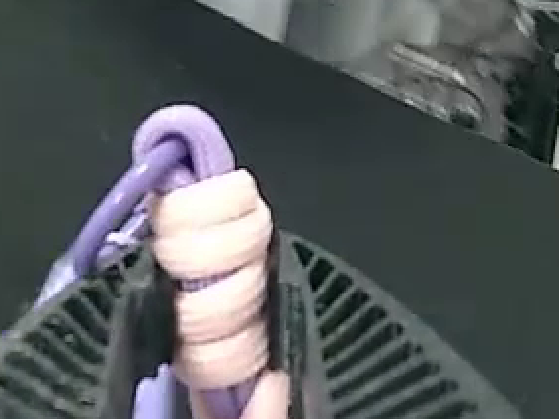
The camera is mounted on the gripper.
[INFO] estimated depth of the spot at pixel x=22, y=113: 0.418 m.
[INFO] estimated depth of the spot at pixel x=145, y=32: 0.459 m.
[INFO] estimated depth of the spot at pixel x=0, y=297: 0.373 m.
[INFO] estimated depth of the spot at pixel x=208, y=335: 0.131 m.
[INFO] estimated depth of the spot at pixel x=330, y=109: 0.466 m.
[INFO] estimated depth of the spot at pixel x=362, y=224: 0.437 m.
